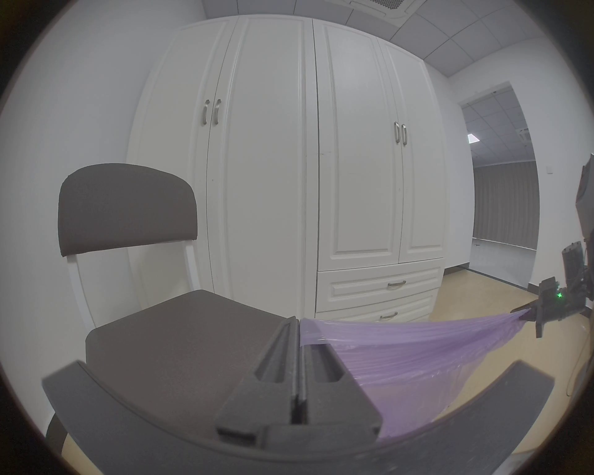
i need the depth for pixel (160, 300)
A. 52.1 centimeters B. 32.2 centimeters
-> A. 52.1 centimeters
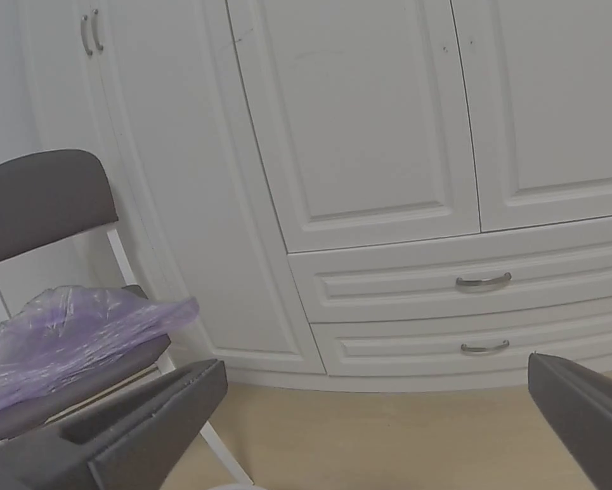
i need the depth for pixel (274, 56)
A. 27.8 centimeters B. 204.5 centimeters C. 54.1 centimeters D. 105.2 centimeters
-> C. 54.1 centimeters
